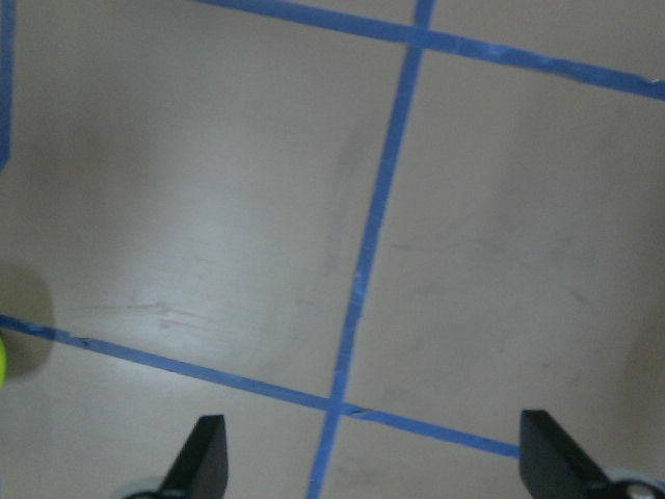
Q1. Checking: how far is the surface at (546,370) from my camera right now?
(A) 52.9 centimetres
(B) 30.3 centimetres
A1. B

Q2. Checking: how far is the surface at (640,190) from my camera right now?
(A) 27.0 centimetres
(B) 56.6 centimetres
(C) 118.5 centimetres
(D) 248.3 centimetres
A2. A

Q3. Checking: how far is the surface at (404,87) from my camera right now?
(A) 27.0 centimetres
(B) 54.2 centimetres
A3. A

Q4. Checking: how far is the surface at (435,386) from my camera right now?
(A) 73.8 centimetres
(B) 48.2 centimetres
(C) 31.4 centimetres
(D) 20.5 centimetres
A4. C

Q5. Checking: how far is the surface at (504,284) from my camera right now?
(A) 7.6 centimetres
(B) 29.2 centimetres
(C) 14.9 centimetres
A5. B

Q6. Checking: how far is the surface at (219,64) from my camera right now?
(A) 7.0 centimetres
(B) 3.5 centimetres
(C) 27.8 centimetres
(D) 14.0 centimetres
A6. C

